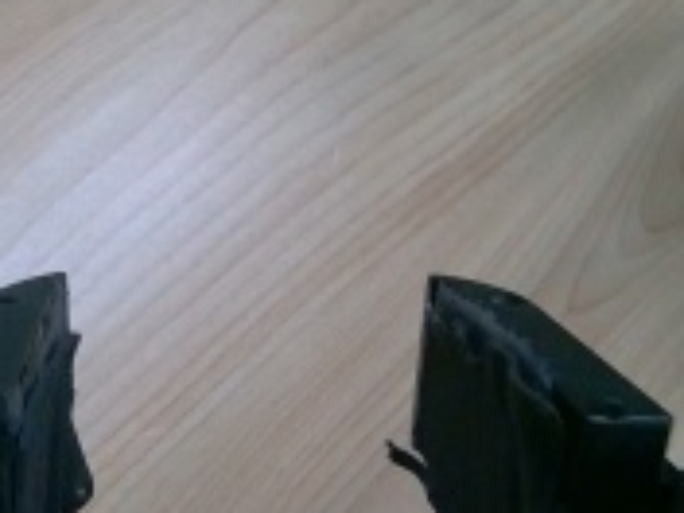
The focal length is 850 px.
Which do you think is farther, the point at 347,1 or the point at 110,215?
the point at 347,1

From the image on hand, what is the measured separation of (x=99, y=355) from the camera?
196mm

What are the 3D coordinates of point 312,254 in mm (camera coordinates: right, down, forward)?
(-9, 0, 234)

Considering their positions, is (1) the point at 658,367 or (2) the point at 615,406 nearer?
(2) the point at 615,406

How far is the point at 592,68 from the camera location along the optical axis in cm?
31.1

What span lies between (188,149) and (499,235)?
0.318ft

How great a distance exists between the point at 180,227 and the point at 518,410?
0.481 ft

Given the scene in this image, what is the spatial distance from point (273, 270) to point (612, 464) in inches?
6.11

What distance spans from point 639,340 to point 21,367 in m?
0.229

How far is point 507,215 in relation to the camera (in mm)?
270

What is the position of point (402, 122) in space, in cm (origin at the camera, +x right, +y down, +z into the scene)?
(1.6, -4.0, 26.6)

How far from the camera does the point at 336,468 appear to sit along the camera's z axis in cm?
21.3

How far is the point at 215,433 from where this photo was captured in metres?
0.202

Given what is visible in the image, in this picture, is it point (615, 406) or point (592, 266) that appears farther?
point (592, 266)

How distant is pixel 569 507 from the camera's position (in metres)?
0.079

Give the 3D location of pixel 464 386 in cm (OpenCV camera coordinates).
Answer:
(1.3, 1.5, 9.9)

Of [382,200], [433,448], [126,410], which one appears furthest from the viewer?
[382,200]

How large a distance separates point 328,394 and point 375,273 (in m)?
0.039

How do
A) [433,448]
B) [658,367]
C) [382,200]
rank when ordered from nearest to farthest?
[433,448]
[382,200]
[658,367]

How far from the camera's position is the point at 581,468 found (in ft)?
0.256

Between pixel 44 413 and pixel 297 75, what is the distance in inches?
7.29

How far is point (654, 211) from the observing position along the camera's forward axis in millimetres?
298

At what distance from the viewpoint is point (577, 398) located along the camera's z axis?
0.264 feet
